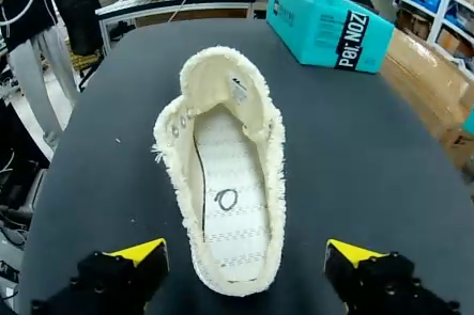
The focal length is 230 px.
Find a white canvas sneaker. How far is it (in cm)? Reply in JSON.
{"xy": [237, 204], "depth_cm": 21.2}
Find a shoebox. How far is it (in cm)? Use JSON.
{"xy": [324, 28], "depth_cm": 37.8}
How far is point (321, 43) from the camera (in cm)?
40.5
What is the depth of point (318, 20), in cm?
36.6
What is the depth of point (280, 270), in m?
0.19
